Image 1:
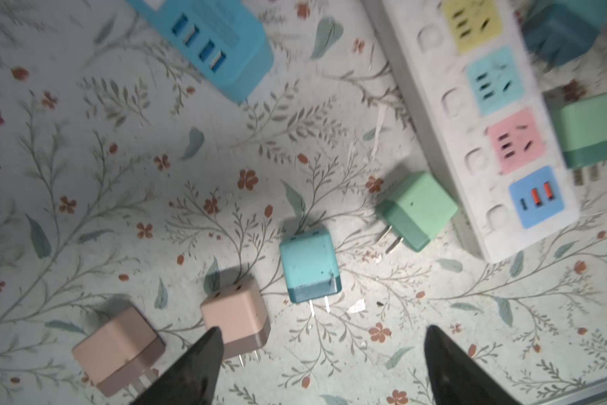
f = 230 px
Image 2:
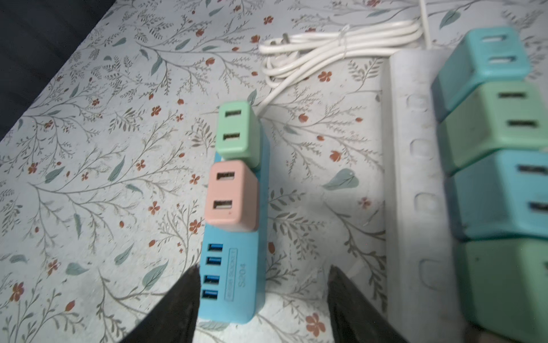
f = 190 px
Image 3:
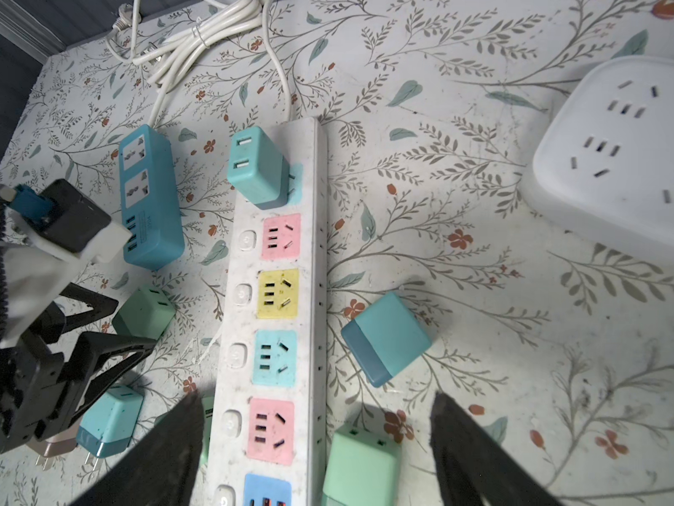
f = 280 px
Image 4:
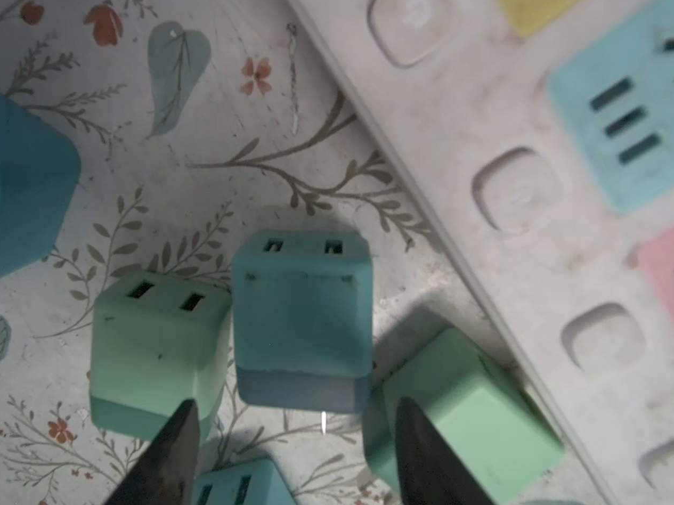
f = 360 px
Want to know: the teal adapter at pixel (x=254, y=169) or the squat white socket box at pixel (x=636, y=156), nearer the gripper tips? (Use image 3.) the teal adapter
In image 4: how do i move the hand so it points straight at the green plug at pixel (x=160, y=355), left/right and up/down 4.1 cm left, 0.1 cm up
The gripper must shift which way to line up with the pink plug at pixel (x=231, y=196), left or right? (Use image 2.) left
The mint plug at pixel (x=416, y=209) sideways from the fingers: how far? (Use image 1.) 7.0 cm right
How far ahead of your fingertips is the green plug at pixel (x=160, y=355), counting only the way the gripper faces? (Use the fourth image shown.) 2.1 cm
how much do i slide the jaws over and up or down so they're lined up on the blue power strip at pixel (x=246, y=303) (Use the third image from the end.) 1.1 cm left, 5.8 cm down
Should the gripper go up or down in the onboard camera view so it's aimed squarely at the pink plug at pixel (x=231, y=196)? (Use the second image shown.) up
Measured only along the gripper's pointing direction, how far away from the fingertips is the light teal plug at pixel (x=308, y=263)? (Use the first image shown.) 7.6 cm
